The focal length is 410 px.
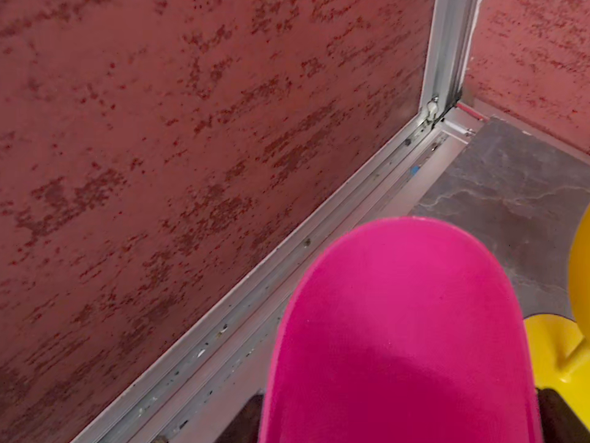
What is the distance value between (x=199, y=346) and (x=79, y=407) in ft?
0.225

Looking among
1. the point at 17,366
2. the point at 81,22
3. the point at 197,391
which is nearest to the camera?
the point at 81,22

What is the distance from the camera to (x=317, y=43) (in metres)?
0.275

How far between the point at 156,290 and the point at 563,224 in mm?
300

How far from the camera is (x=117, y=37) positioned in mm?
189

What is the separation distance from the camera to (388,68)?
0.360m

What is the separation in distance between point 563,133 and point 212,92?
1.111ft

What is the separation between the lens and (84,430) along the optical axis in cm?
30.5

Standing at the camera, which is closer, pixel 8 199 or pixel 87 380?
pixel 8 199

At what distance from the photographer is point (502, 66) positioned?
37.6cm

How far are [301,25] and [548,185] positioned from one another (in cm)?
24.2

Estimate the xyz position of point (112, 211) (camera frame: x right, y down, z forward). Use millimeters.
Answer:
(-86, -6, 237)

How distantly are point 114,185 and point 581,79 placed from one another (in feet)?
1.219

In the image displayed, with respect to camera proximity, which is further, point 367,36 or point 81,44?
point 367,36

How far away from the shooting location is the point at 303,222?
0.386 meters

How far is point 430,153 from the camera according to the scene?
0.389 metres

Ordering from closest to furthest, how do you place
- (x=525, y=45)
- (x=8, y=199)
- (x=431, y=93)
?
(x=8, y=199), (x=525, y=45), (x=431, y=93)

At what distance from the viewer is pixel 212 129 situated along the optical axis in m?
0.253

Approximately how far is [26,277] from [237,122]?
0.394 ft

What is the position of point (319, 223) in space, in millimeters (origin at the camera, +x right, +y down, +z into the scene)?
(25, 1, 385)

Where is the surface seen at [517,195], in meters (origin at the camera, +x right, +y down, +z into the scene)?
(0.188, -0.019, 0.317)

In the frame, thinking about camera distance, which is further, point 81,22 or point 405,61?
point 405,61

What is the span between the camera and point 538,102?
14.43 inches
